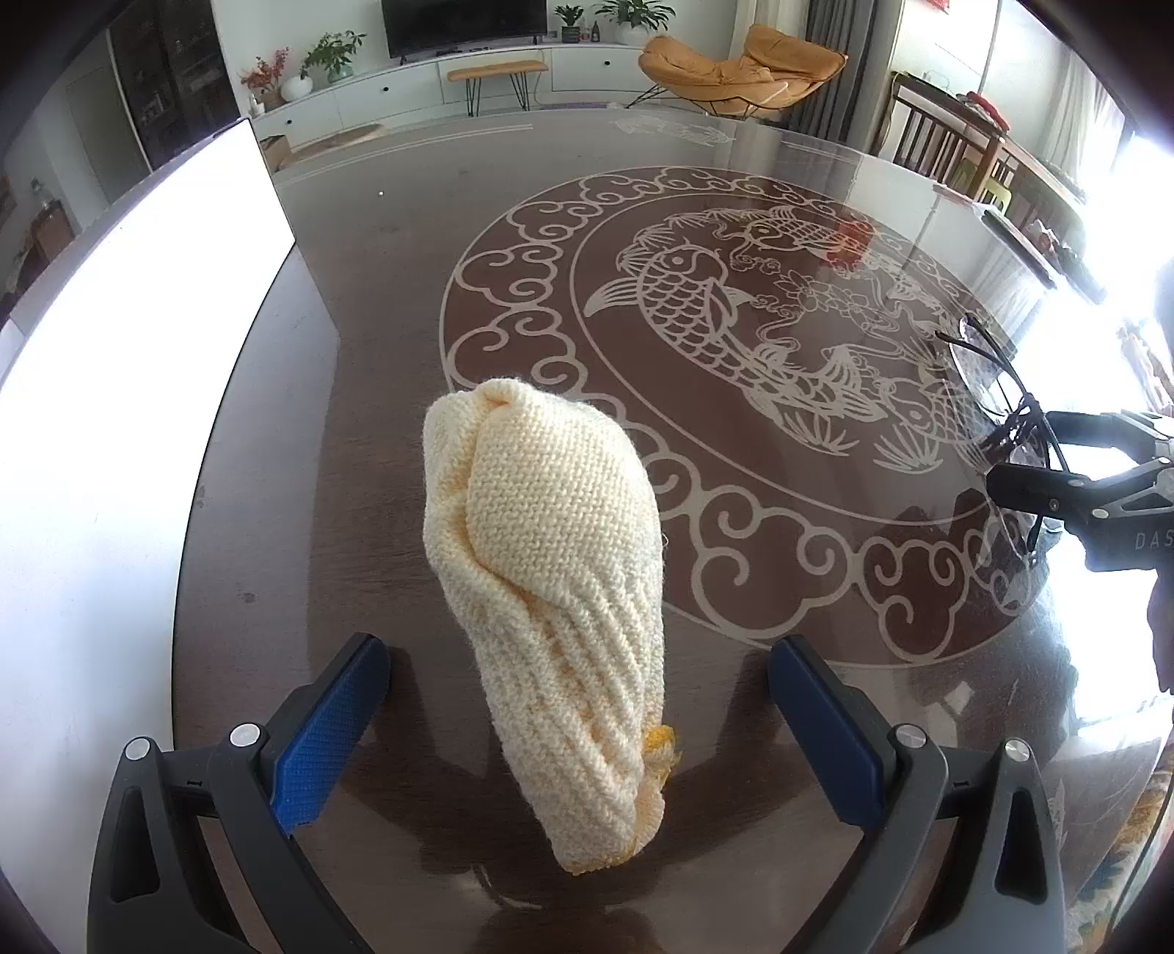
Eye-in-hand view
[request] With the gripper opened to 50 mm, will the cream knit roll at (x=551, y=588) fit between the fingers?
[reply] yep
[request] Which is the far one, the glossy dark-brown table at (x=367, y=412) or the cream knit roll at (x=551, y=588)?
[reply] the glossy dark-brown table
